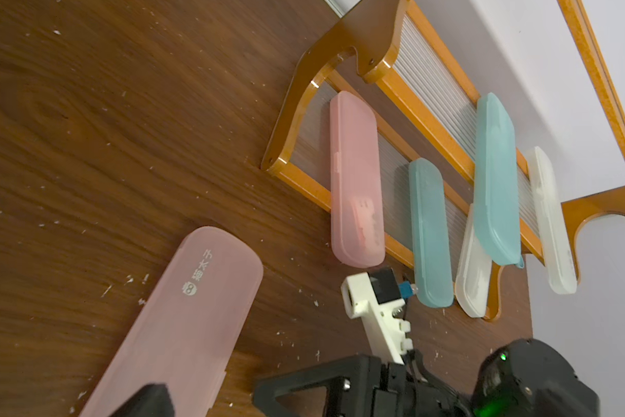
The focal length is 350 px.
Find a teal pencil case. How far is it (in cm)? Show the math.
Pixel: (432, 256)
Endpoints: (422, 158), (436, 307)
Apparent size = √((436 - 422)² + (307 - 158)²) = 150 px
Real size ≈ 21.6 cm
Distance = focal length × real size / apparent size = 350 × 21.6 / 150 = 50.4 cm
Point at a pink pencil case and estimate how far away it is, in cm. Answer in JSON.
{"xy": [357, 188], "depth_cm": 42.5}
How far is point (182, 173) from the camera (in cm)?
31.3
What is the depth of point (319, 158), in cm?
43.0
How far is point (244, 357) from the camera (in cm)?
31.0
